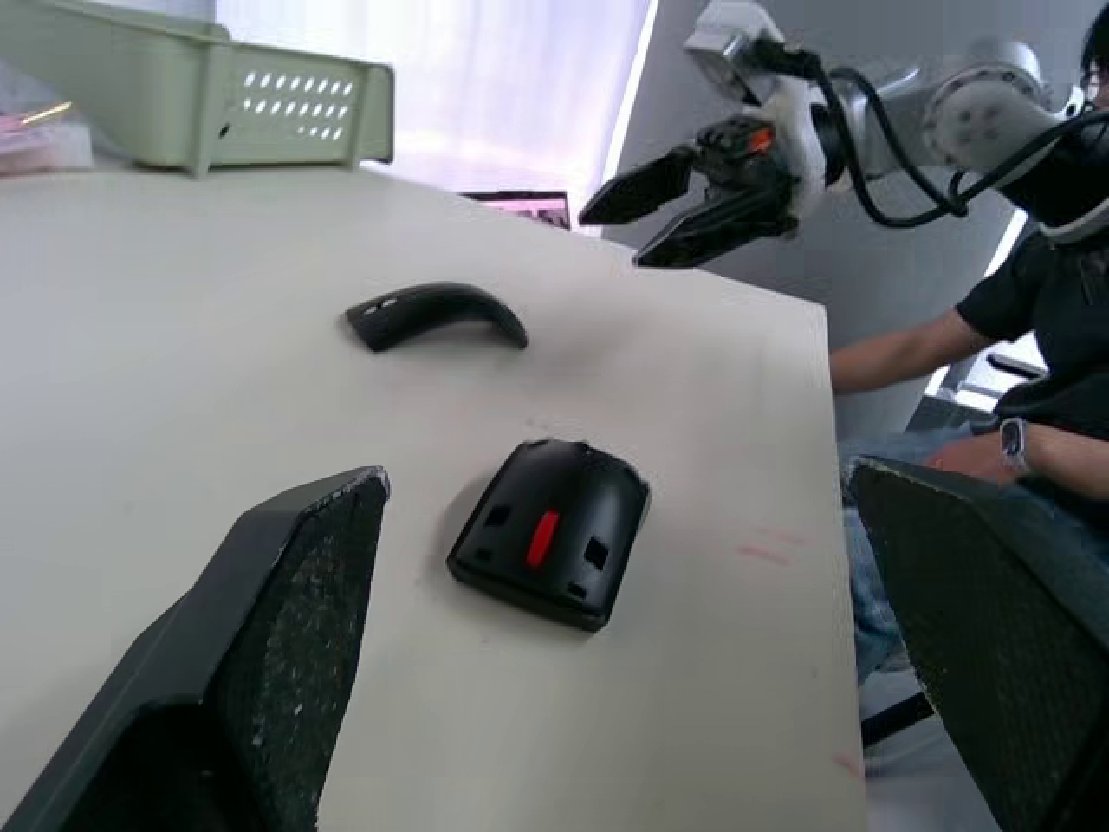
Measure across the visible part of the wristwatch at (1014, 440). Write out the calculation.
True size ~ 6.5 cm
Endpoints: (1012, 418), (1017, 471)
Size in the image = sqrt((1017 - 1012)**2 + (471 - 418)**2) = 53 px
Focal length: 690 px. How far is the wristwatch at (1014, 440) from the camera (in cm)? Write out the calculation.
Distance from the camera = focal length * true size / size in the image = 690 * 6.5 / 53 = 84.6 cm
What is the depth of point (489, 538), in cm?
23.4
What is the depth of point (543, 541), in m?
0.232
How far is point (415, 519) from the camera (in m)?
0.253
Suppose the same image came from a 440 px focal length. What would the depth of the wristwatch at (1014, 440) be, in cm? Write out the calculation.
Distance from the camera = focal length * true size / size in the image = 440 * 6.5 / 53 = 54.0 cm
